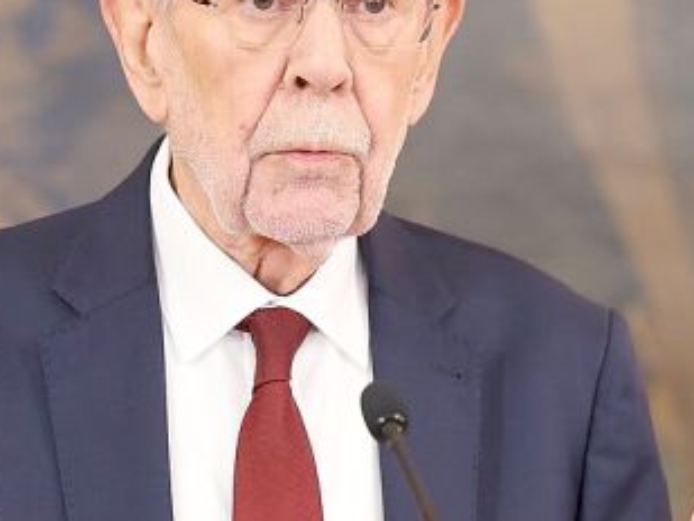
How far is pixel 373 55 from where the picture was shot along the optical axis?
4.10m

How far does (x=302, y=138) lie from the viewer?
13.2 ft

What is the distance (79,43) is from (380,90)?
164 cm

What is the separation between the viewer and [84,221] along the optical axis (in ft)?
14.0

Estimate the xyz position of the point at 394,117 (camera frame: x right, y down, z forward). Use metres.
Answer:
(0.04, -0.12, 4.13)

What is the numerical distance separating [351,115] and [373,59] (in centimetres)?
6

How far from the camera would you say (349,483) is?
4.07 meters

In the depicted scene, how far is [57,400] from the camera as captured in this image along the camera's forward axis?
158 inches

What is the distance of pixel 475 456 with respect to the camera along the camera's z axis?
4.15m

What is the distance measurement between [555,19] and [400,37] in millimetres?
1696

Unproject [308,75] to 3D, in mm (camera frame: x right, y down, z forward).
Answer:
(-31, -149, 4039)

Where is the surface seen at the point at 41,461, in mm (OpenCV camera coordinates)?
(-242, 159, 3981)

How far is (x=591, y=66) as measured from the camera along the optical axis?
19.0 feet

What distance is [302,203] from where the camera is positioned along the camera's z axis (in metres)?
4.00

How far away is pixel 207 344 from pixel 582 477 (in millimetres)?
389

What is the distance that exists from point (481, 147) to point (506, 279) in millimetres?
1316

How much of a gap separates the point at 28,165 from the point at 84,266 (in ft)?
4.99

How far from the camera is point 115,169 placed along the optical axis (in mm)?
5699
